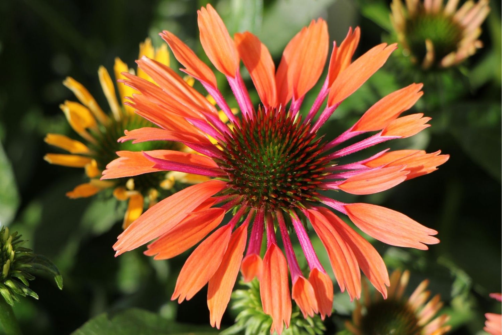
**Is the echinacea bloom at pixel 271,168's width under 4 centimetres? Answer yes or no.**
No.

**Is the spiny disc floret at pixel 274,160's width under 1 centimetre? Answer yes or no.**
No.

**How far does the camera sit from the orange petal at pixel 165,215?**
Roughly 20.5 centimetres.

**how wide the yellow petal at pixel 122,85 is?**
Approximately 0.6 centimetres.

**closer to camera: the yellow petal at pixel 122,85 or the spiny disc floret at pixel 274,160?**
The spiny disc floret is in front.

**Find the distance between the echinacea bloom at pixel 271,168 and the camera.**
The depth is 23.0 centimetres.

